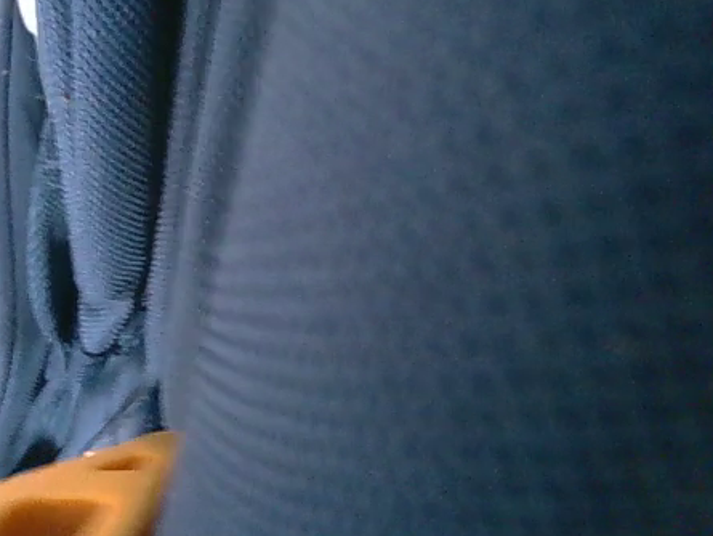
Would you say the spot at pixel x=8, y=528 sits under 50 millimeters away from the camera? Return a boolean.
False
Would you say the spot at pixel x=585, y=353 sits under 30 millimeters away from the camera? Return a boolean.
False
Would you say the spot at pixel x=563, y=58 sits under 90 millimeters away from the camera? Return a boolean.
True
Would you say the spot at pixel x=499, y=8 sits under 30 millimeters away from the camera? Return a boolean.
False
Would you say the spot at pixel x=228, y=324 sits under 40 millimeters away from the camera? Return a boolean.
False
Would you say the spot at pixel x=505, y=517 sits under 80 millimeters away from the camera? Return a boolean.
True
